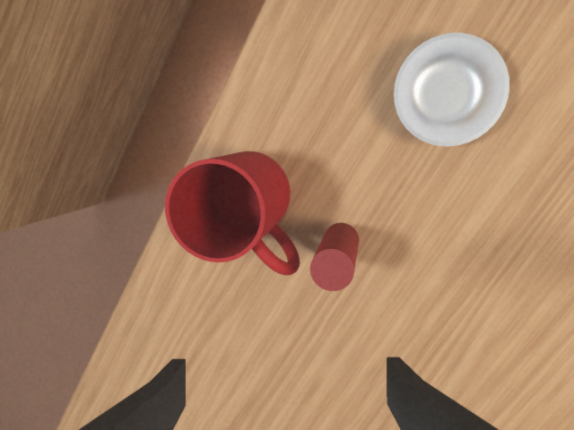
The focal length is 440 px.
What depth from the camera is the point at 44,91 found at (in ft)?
2.327

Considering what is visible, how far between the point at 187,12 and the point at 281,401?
857mm

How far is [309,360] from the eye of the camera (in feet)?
1.336

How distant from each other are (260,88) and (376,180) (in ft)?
0.403

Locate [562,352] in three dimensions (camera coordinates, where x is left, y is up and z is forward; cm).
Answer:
(-22.6, -11.3, 36.1)

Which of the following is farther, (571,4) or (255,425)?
(255,425)

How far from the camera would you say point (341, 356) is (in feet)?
1.312

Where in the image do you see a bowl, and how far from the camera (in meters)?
(451, 89), 0.334 meters

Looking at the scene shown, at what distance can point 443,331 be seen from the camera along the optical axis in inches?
14.83

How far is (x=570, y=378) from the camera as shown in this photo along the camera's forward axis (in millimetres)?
363

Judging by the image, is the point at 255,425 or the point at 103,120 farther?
the point at 103,120

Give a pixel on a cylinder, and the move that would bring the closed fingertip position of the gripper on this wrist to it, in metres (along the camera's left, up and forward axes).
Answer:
[335, 258], offset (-0.033, 0.032, 0.135)

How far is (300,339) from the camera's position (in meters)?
0.405

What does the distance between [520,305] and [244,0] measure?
836 mm

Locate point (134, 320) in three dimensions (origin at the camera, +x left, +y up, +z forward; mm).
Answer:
(151, -105, 436)

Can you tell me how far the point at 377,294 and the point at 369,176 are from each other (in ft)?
0.337

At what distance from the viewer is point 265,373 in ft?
1.374

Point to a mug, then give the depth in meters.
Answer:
(231, 209), 0.388 meters

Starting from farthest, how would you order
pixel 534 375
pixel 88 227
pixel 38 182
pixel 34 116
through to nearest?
pixel 88 227 > pixel 38 182 > pixel 34 116 > pixel 534 375

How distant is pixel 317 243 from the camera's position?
0.383 meters
